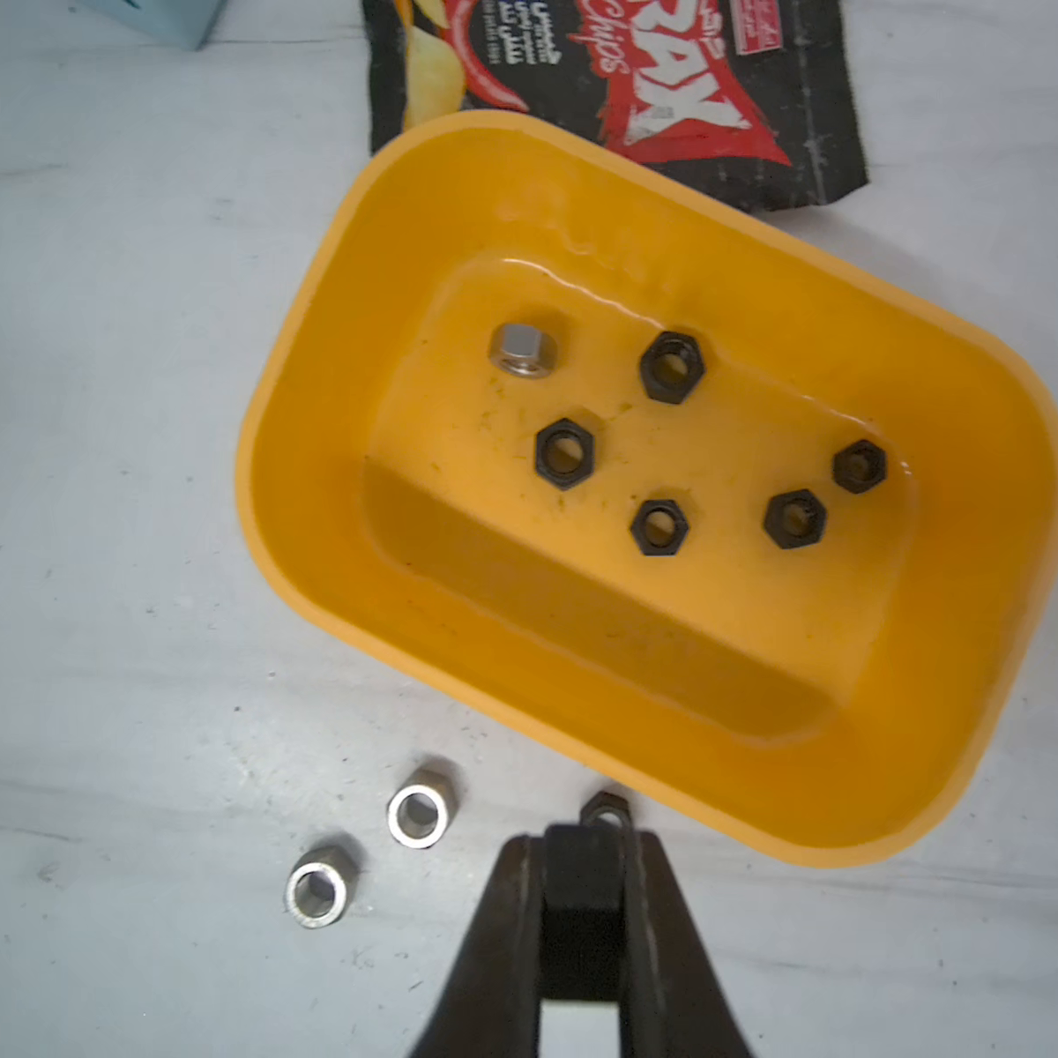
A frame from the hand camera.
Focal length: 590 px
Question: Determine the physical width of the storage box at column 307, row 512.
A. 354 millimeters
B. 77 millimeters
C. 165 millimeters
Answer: C.

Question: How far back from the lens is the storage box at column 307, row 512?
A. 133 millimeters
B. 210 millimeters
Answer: B.

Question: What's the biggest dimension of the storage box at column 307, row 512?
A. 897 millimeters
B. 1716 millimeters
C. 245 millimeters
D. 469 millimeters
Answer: C.

